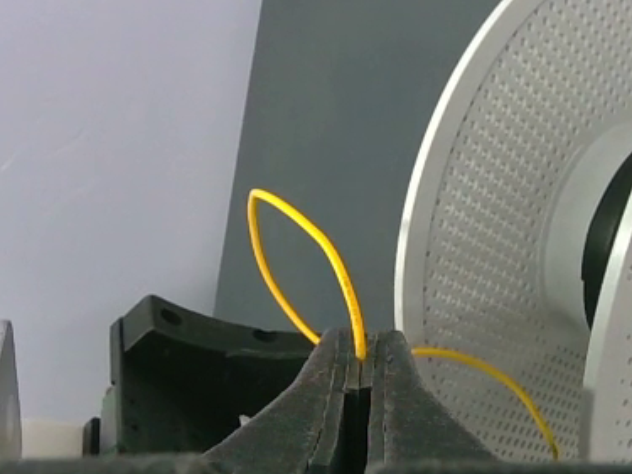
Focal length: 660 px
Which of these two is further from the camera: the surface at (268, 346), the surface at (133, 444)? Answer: The surface at (268, 346).
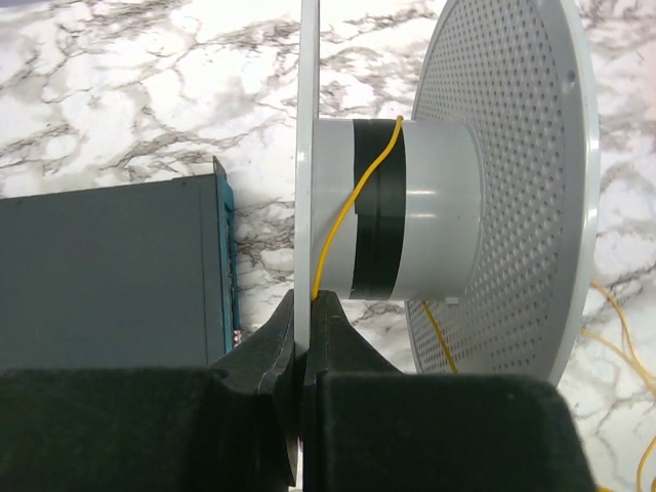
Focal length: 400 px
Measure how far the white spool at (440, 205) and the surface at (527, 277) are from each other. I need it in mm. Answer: ~43mm.
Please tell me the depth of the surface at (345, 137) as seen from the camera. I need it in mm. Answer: ~153mm.
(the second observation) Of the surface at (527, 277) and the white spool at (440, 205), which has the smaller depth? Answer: The surface at (527, 277).
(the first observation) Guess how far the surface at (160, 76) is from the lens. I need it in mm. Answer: ~652mm.
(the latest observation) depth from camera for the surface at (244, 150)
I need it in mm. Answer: ~423mm.
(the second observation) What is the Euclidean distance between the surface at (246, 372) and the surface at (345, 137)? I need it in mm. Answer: ~104mm.
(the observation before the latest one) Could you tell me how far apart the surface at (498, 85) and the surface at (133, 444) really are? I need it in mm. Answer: ~137mm.
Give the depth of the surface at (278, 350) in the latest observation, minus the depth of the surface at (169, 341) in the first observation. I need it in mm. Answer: -119mm.
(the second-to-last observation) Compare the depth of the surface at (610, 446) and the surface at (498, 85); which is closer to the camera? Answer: The surface at (610, 446).
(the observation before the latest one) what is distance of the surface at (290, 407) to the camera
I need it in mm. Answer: ~97mm.
